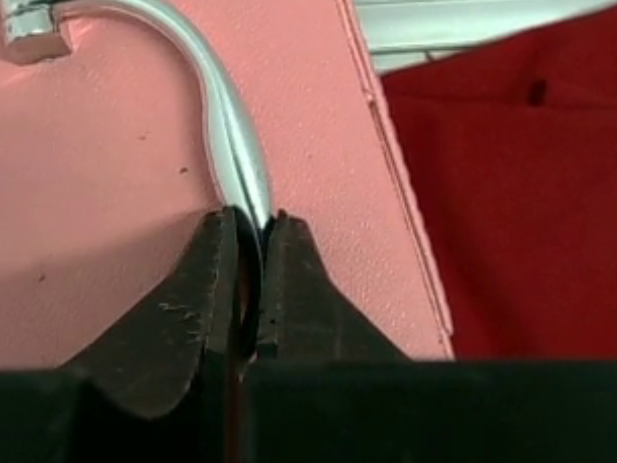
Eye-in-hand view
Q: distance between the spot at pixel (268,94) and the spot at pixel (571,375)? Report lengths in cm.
13.3
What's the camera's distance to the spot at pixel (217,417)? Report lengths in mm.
90
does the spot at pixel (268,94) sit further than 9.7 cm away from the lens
Yes.
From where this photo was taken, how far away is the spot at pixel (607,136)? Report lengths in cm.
29.0
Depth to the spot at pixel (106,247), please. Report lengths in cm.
15.1
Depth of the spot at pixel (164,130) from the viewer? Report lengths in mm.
155
